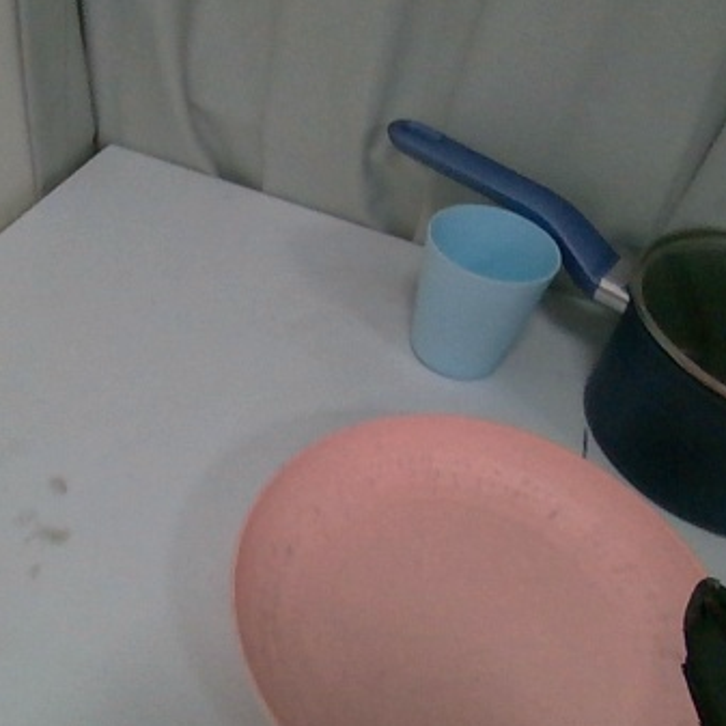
Q1. From the wrist cam's point of view, where is the pink plate at 462,602 relative to the gripper's aim, horizontally and vertically?
A1. right 9.8 cm / down 21.7 cm

Q2. How far forward, along the gripper's axis, is the pink plate at 462,602 from the tips of the jaws?
A2. 23.0 cm

